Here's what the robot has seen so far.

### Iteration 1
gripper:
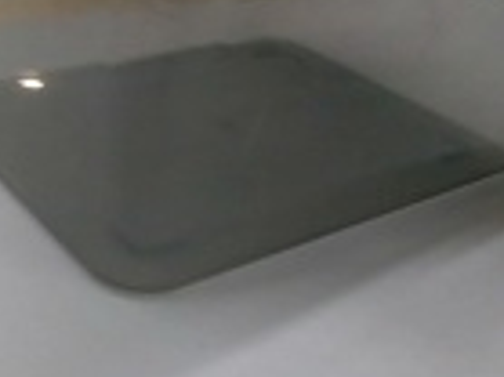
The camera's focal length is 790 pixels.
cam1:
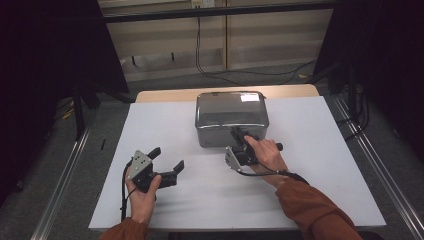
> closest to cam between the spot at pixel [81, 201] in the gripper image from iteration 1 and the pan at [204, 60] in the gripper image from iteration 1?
The pan at [204, 60] in the gripper image from iteration 1

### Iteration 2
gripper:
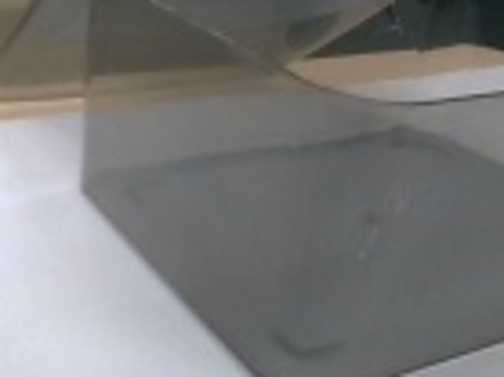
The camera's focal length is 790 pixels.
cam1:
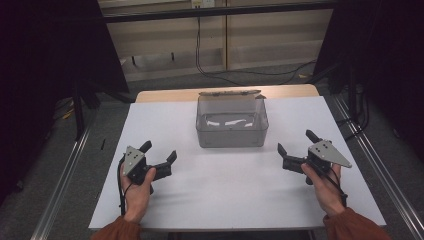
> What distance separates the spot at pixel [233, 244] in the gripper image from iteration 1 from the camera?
258 mm
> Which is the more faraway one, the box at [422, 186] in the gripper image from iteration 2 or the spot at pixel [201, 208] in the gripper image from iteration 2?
The spot at pixel [201, 208] in the gripper image from iteration 2
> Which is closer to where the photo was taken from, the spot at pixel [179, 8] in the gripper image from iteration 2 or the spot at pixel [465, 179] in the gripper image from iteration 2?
The spot at pixel [465, 179] in the gripper image from iteration 2
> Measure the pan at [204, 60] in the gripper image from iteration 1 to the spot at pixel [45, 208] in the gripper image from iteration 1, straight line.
88 mm
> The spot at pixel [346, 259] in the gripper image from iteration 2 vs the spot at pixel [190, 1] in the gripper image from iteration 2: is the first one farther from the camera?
No
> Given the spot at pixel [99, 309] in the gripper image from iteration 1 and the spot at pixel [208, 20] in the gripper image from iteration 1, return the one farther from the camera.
The spot at pixel [99, 309] in the gripper image from iteration 1
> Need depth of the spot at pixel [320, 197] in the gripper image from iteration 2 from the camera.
220 mm
